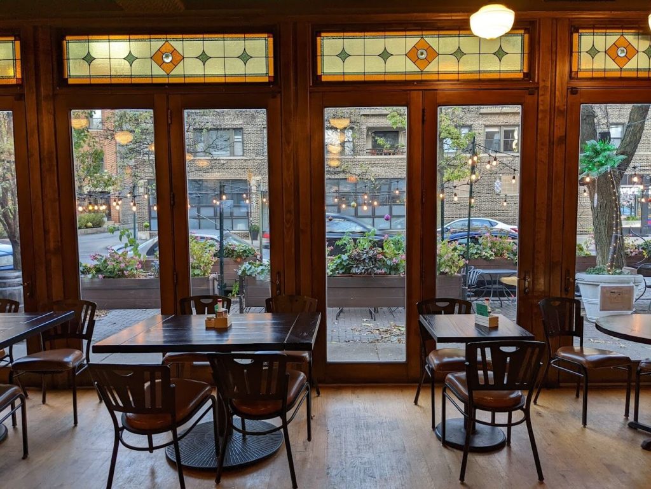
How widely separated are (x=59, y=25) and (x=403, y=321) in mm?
3919

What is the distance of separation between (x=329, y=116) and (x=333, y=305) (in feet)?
5.52

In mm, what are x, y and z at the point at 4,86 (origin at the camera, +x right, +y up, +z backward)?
(-2780, 1369, -4031)

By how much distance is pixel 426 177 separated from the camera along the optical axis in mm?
4059

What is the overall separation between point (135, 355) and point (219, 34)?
117 inches

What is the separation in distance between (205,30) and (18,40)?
1618mm

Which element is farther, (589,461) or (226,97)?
(226,97)

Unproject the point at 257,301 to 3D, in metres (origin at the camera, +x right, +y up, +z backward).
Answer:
(-0.63, -0.52, -4.26)

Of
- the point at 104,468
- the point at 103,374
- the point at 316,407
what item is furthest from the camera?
the point at 316,407

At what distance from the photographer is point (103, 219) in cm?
419

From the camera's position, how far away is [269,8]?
3871 mm

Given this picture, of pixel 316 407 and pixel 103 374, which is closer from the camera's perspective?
pixel 103 374

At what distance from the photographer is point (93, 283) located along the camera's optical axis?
4.24m

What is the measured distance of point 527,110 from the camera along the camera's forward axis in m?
3.99

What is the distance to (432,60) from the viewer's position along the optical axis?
4.00 meters

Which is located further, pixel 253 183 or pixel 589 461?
pixel 253 183

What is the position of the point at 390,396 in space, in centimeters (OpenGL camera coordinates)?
(54, -128, -391)

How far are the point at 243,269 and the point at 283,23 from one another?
2.15 meters

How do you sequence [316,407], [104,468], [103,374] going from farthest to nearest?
[316,407] → [104,468] → [103,374]

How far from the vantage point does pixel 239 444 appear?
10.00ft

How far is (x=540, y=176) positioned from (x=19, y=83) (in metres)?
4.58

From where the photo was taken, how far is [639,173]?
163 inches

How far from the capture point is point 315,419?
3.49 m
